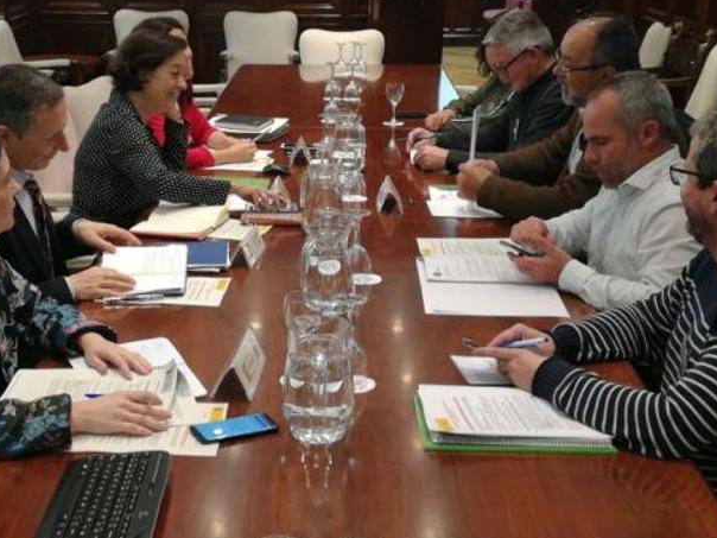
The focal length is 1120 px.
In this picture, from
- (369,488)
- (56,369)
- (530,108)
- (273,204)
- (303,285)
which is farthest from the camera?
(530,108)

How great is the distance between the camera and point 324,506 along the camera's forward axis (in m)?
1.50

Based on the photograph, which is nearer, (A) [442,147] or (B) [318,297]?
(B) [318,297]

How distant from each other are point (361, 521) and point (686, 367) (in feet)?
2.42

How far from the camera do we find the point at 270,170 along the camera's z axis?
362 cm

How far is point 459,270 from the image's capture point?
8.36 feet

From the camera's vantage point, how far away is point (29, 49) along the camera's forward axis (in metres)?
7.58

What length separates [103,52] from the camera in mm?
7793

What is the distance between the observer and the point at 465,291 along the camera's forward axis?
95.3 inches

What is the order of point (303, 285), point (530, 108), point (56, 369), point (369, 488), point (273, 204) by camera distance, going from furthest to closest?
1. point (530, 108)
2. point (273, 204)
3. point (303, 285)
4. point (56, 369)
5. point (369, 488)

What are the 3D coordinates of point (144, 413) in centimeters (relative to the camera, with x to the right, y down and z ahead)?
(-33, 22, 168)

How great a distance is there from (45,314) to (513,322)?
2.99 feet

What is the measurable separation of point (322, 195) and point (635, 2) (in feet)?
18.1

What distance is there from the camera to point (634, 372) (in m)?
2.05

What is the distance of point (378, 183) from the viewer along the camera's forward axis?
3536 millimetres

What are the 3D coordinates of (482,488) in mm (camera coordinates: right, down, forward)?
(169, 303, 1568)

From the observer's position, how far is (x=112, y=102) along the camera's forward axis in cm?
331

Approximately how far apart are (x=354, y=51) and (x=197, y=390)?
15.1ft

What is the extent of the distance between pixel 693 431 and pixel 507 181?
4.90 ft

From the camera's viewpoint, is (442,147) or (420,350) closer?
(420,350)

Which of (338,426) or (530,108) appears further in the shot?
(530,108)

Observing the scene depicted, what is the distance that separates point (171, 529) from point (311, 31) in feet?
17.1

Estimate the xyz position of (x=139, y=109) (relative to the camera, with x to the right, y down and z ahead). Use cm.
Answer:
(-68, -49, 341)
